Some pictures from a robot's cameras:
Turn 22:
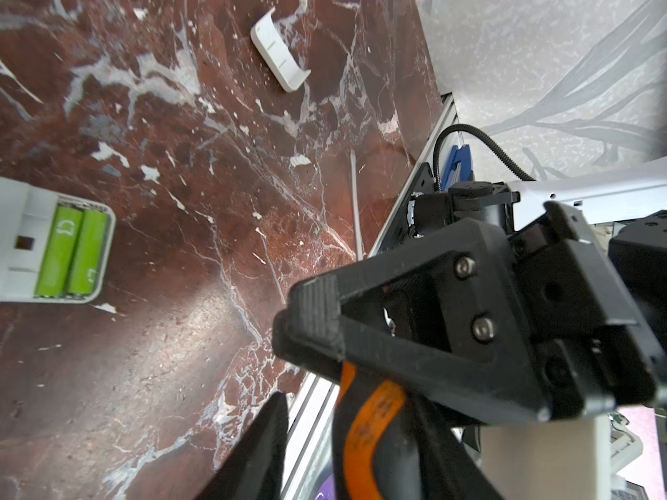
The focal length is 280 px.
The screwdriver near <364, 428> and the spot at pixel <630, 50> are 27 in apart.
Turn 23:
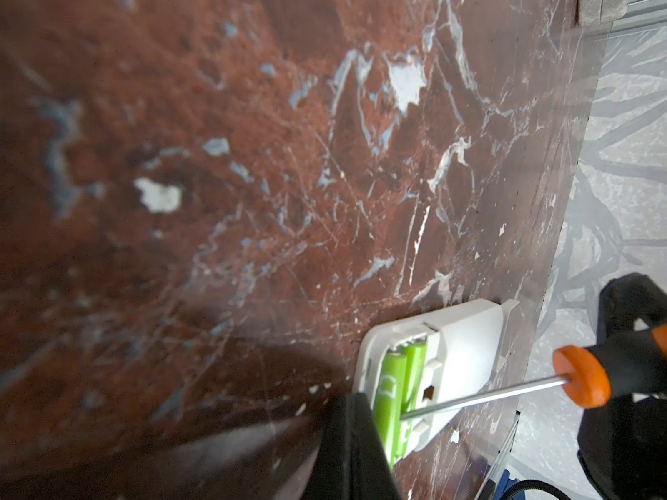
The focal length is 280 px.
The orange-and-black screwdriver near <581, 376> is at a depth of 4 in.
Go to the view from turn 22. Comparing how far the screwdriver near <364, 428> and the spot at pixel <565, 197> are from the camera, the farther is the spot at pixel <565, 197>.
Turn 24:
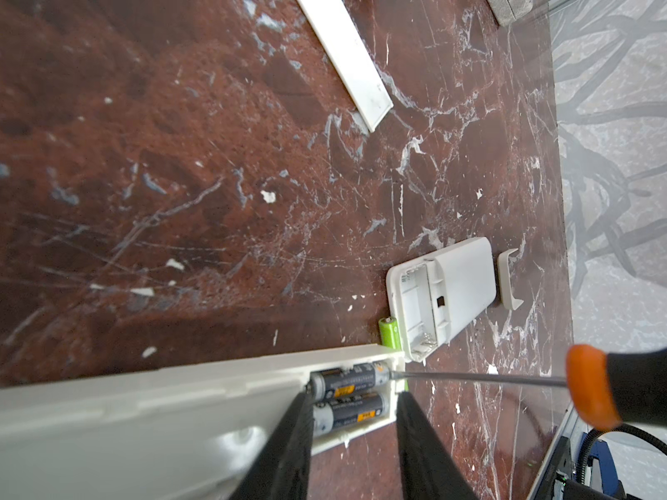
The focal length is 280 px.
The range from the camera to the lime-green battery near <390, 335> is 6 in.
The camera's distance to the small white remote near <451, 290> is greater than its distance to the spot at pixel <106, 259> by 4 in.
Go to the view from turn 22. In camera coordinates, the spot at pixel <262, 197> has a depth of 10 in.
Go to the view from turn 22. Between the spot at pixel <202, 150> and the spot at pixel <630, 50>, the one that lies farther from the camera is the spot at pixel <630, 50>.
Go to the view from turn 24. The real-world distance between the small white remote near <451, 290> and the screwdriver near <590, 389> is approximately 5 in.
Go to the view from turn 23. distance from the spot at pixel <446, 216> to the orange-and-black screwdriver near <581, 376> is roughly 3 in
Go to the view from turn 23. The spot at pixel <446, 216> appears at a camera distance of 5 in.
